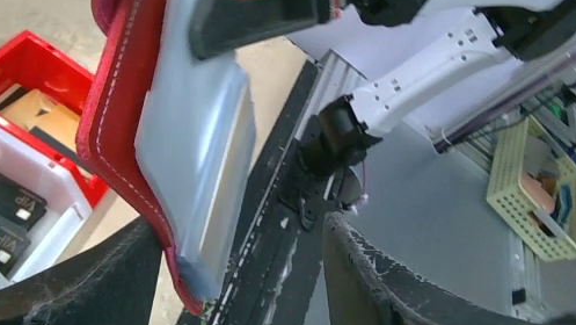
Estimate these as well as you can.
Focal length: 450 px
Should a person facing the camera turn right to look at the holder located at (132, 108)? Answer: yes
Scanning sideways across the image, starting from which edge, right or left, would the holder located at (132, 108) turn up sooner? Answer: left
